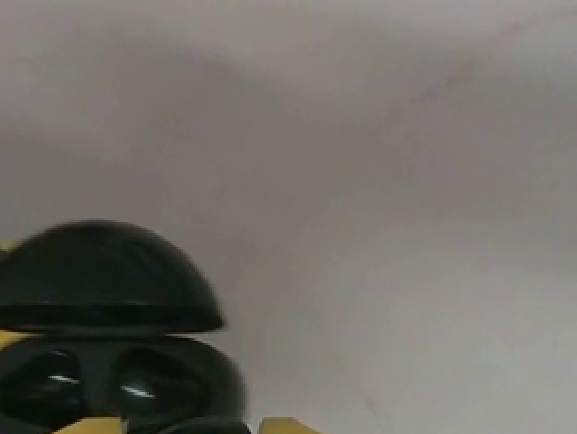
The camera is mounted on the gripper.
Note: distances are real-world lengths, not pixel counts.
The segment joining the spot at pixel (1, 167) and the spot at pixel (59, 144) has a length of 30 mm.
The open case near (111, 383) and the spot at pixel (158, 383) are 8 mm apart.
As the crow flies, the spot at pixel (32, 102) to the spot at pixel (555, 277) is 207 mm.
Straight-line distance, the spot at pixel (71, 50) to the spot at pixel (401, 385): 183 mm.
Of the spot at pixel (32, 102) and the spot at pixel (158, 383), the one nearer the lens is the spot at pixel (158, 383).
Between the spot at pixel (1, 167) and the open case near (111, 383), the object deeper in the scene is the spot at pixel (1, 167).
